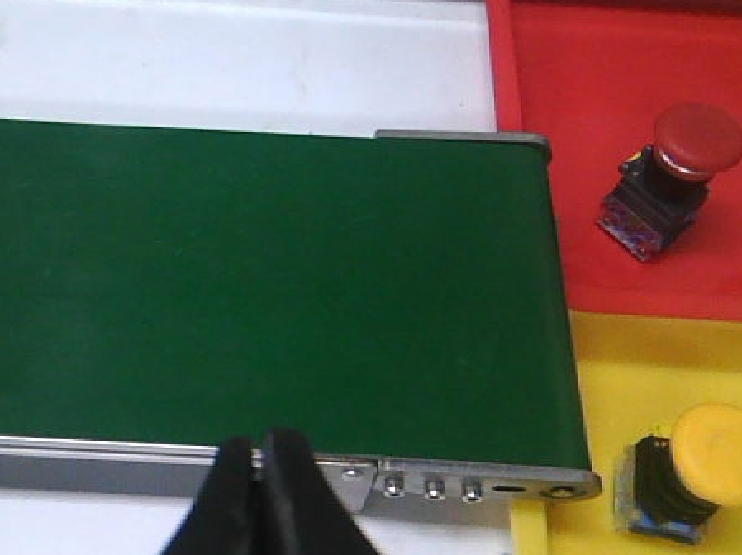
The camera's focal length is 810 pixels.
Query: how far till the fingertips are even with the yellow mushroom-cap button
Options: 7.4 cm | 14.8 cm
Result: 14.8 cm
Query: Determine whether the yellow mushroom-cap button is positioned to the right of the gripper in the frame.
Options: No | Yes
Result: Yes
